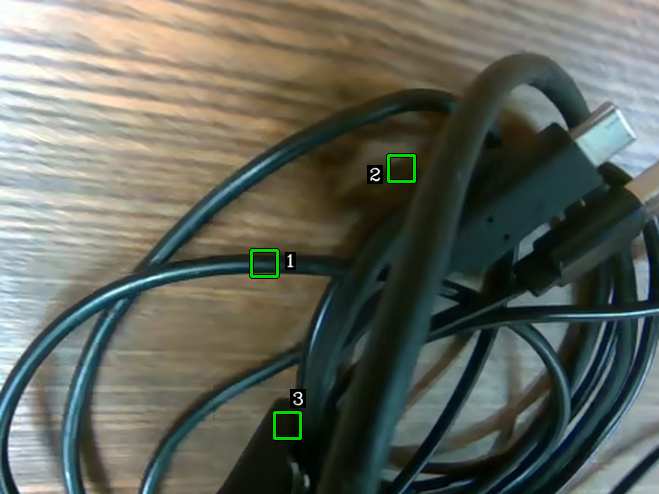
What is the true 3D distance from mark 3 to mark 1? 0.030 metres.
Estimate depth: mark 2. 0.099 metres.
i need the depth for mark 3 0.080 metres.
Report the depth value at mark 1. 0.094 metres.
